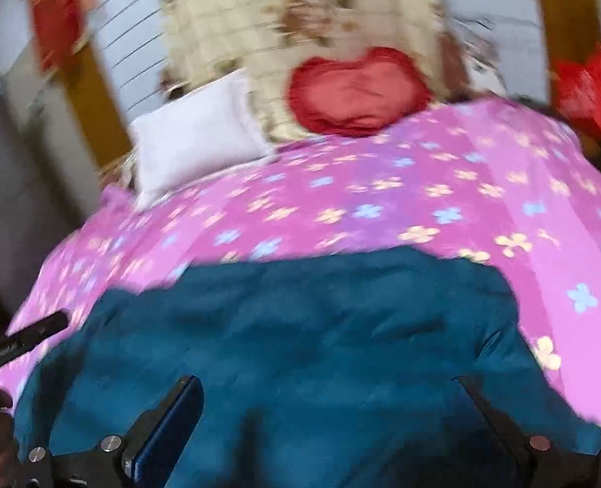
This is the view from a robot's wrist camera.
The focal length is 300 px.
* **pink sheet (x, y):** x=488, y=190
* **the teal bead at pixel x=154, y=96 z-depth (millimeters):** No teal bead visible
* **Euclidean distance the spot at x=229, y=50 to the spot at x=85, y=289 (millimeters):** 859
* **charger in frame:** No
